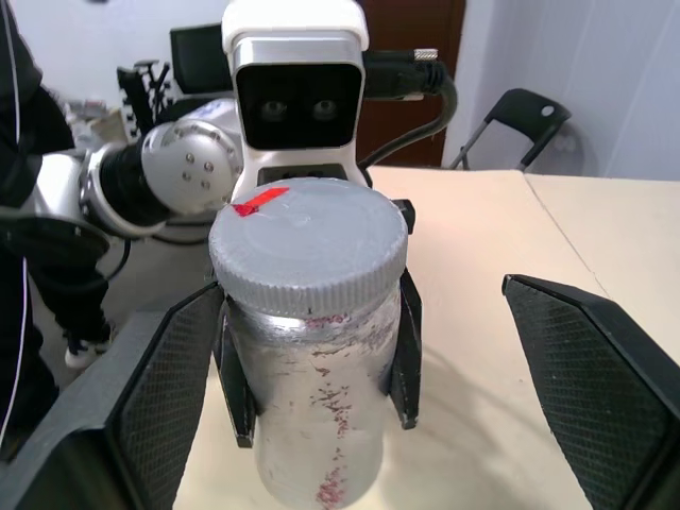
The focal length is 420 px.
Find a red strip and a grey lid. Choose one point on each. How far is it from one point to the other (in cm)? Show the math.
Red strip: at (244, 209), depth ≈ 10.5 cm
Grey lid: at (320, 250), depth ≈ 8.9 cm
Gap in the image plane ≈ 2.2 cm
Depth gap = 10.5 - 8.9 = 1.6 cm
Total distance = sqrt(gap in the image plane^2 + depth gap^2) = sqrt(2.2^2 + 1.6^2) = 2.7 cm
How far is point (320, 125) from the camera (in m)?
0.153
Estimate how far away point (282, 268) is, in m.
0.084
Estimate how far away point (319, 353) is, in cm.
9.2
